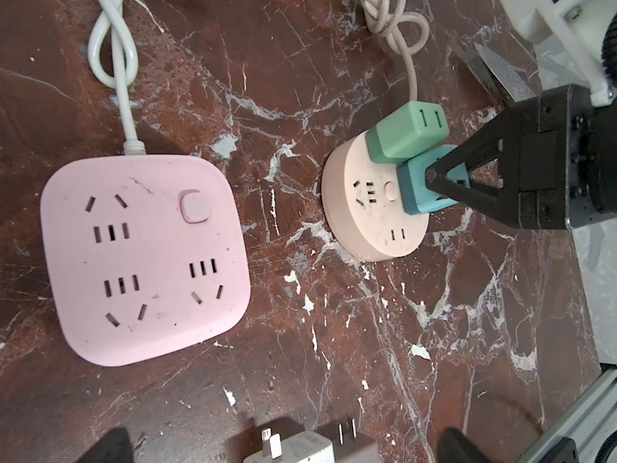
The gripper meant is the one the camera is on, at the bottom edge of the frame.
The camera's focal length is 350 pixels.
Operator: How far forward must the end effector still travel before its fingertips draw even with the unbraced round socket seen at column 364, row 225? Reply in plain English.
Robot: The gripper's remaining advance to be level with the unbraced round socket seen at column 364, row 225 is 18.7 centimeters.
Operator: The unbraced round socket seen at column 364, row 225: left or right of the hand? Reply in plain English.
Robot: From the hand's current position, the unbraced round socket seen at column 364, row 225 is to the right.
